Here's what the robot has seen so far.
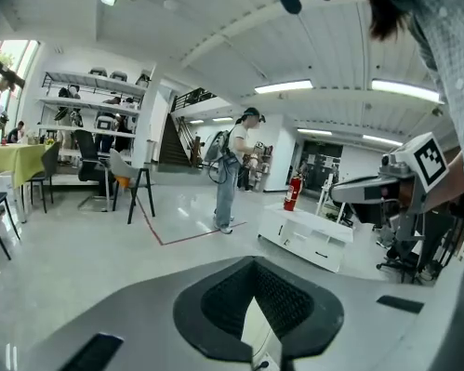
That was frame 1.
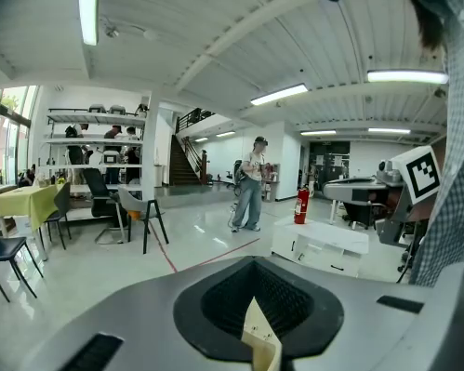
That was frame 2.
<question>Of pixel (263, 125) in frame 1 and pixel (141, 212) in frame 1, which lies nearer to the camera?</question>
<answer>pixel (141, 212) in frame 1</answer>
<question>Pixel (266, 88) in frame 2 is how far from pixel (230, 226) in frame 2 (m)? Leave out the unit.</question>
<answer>3.05</answer>
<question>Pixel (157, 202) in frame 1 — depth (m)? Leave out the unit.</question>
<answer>2.23</answer>
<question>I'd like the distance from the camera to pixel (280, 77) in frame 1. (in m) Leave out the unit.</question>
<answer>2.53</answer>
